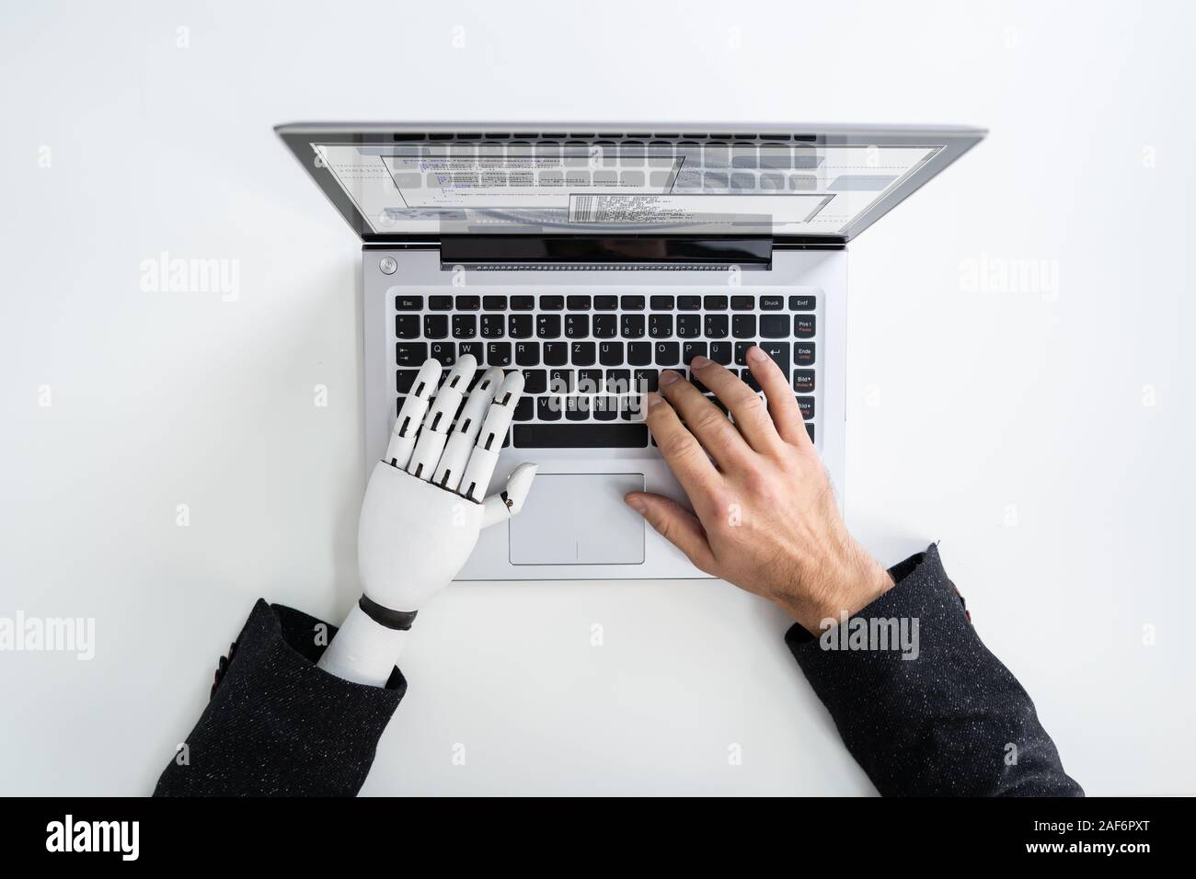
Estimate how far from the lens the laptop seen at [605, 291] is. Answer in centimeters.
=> The camera is 49.6 centimeters from the laptop seen at [605, 291].
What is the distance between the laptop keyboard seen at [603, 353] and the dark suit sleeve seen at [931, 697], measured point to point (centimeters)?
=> Estimated: 29.9 centimeters.
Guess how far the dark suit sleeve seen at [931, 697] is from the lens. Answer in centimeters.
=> Roughly 48.9 centimeters from the viewpoint.
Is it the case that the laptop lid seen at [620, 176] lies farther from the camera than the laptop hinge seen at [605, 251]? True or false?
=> False.
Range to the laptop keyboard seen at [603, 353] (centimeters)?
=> Its depth is about 49.6 centimeters.
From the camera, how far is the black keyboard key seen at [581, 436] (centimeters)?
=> 49.8 centimeters, roughly.
